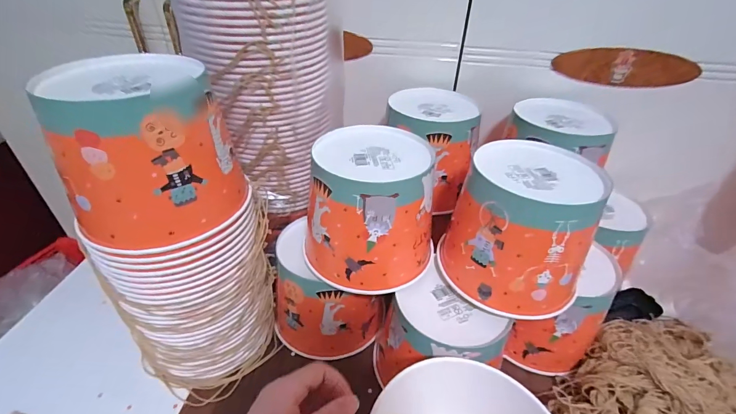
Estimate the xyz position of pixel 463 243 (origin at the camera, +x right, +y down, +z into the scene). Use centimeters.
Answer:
(10.3, 3.9, 38.3)

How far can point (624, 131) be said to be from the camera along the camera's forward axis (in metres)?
0.622

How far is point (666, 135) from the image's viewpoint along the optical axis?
585 millimetres

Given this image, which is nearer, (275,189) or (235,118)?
(235,118)

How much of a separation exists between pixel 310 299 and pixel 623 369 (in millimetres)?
379

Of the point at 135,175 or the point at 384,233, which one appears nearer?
the point at 135,175

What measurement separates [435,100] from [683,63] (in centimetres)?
34.6

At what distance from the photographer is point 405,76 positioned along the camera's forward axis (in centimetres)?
56.6

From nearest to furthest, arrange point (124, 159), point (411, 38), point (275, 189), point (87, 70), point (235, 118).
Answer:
point (124, 159) < point (87, 70) < point (235, 118) < point (275, 189) < point (411, 38)

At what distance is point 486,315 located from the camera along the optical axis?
1.275 ft

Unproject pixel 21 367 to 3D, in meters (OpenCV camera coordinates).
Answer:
(-0.436, 0.202, 0.447)

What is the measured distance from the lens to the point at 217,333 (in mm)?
409

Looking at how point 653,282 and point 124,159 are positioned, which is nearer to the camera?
point 124,159

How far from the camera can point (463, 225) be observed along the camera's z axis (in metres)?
0.383

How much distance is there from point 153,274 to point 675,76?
71.6 cm

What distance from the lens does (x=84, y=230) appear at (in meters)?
0.327

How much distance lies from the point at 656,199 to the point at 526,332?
363 mm

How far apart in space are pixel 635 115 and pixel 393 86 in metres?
0.417

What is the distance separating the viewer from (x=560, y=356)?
0.449 m

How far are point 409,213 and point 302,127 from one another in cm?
19.4

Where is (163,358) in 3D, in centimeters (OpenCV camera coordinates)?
(-24.5, 18.2, 42.4)

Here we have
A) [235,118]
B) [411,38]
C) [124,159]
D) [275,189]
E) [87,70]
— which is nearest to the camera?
[124,159]

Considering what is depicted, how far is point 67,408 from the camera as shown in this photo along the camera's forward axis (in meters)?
0.412
